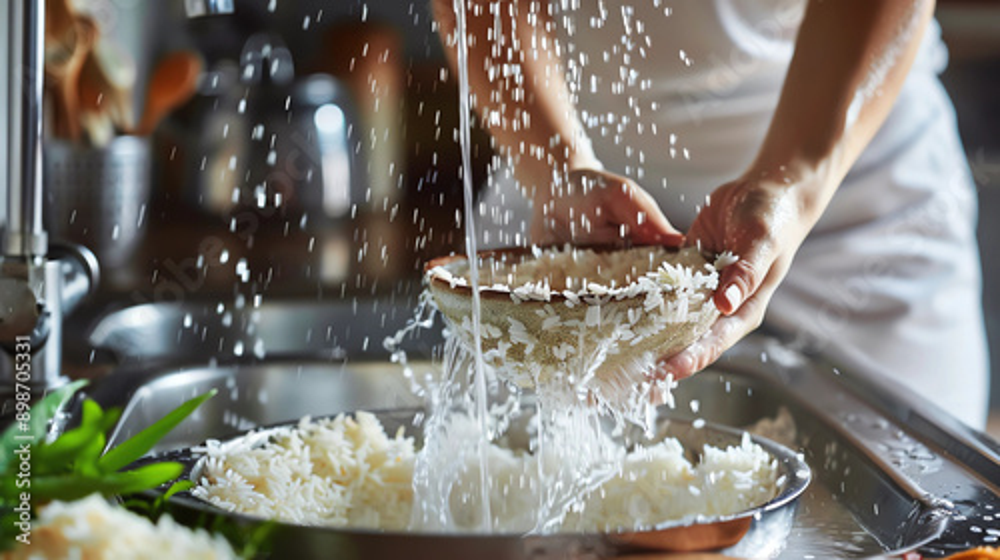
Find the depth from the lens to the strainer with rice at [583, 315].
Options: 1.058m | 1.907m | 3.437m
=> 1.058m
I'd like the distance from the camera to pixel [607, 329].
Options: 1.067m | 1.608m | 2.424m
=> 1.067m
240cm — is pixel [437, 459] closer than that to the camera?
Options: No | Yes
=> Yes
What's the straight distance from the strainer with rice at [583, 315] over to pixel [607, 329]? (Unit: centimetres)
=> 2.0cm.
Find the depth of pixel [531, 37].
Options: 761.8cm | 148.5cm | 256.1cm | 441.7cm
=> 148.5cm
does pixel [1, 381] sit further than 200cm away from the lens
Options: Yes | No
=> No
